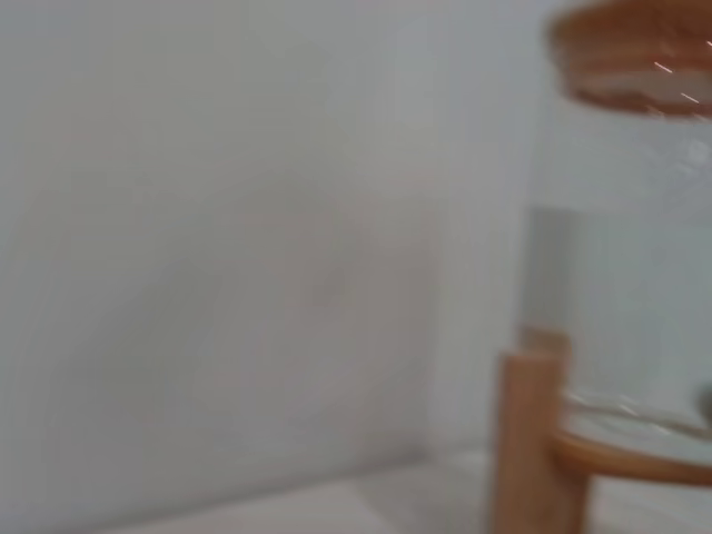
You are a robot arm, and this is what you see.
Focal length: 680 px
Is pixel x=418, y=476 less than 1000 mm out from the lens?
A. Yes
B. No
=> A.
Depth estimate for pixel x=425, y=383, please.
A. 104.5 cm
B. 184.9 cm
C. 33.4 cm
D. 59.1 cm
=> D.
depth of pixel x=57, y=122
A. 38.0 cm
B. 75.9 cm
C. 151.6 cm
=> A.
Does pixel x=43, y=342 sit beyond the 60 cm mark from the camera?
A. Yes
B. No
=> B.
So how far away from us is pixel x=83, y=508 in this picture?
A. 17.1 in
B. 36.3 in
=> A.
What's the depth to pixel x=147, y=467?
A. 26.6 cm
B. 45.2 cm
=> B.
